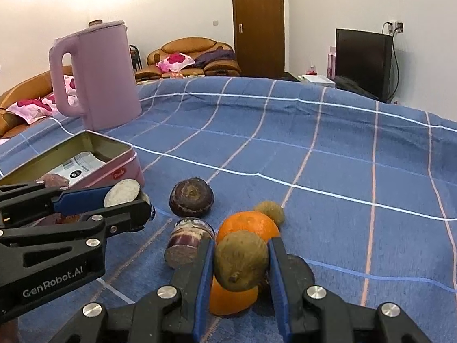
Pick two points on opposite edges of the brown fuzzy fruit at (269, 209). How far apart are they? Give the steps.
Actual size ≈ 2.5 cm
Endpoints: (259, 202), (284, 219)
Size in pixels = sqrt((284 - 259)^2 + (219 - 202)^2) = 30 px
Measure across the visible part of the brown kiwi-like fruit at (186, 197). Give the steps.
Actual size ≈ 4.0 cm
Endpoints: (170, 197), (213, 197)
Size in pixels = 213 - 170 = 43 px
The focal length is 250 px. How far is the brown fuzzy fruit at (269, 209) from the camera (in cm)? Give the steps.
Depth = focal length * actual size / size in pixels = 250 * 2.5 / 30 = 20.8 cm
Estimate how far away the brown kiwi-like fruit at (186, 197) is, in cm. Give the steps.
Depth = focal length * actual size / size in pixels = 250 * 4.0 / 43 = 23.3 cm
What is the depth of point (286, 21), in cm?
363.8
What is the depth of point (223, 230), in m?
0.173
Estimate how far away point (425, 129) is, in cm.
28.5
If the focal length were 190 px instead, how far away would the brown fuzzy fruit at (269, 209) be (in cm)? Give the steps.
Depth = focal length * actual size / size in pixels = 190 * 2.5 / 30 = 15.8 cm
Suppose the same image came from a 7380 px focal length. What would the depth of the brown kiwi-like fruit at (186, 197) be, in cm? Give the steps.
Depth = focal length * actual size / size in pixels = 7380 * 4.0 / 43 = 686.5 cm
